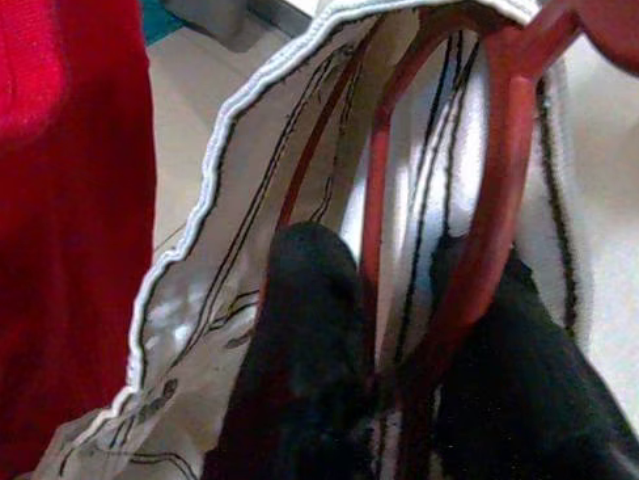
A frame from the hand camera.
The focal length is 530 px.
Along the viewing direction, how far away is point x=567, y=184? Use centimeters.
The camera is 8 cm from point x=567, y=184.
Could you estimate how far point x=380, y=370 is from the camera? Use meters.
Point x=380, y=370 sits about 0.08 m away.
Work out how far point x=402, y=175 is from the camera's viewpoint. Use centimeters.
I'd say 9 cm.
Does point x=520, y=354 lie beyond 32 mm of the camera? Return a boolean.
true
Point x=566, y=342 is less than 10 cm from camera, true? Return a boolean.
true
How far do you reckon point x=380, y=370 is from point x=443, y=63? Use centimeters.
5 cm
